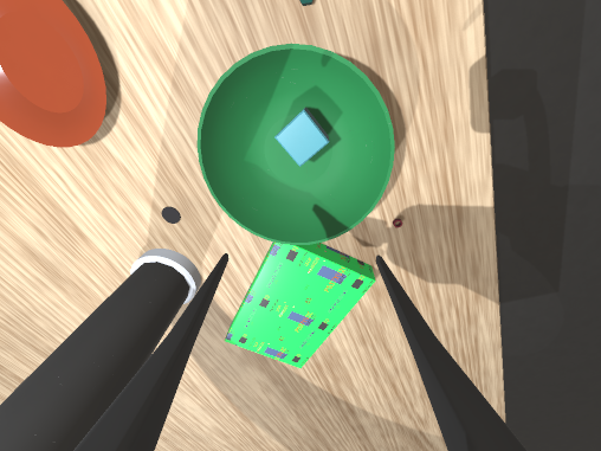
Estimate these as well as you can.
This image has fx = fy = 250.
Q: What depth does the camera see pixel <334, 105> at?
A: ~8.8 inches
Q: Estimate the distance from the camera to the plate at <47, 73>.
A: ~9.3 inches
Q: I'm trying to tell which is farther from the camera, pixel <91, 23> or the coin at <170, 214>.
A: The coin at <170, 214>
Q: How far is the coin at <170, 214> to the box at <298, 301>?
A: ~7.6 inches
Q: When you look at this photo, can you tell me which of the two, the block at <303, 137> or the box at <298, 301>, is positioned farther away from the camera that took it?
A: The box
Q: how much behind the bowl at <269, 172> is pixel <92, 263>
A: ~3.5 inches
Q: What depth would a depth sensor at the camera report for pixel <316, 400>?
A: ~19.3 inches
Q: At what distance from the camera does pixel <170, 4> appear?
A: ~8.2 inches
